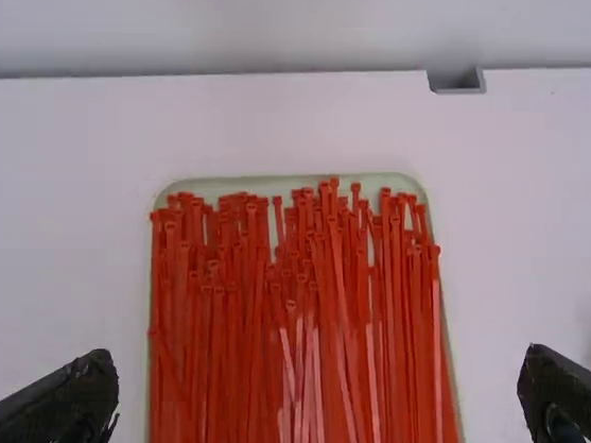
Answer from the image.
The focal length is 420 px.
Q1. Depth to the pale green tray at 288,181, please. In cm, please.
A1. The depth is 40.9 cm.

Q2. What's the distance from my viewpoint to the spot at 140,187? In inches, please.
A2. Its depth is about 16.0 in.

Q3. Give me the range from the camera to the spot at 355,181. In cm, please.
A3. Depth: 41.4 cm.

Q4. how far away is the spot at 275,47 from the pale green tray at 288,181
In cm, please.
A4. Somewhere around 15.1 cm.

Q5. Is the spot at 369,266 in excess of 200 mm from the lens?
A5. yes

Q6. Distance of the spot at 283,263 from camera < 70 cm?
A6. yes

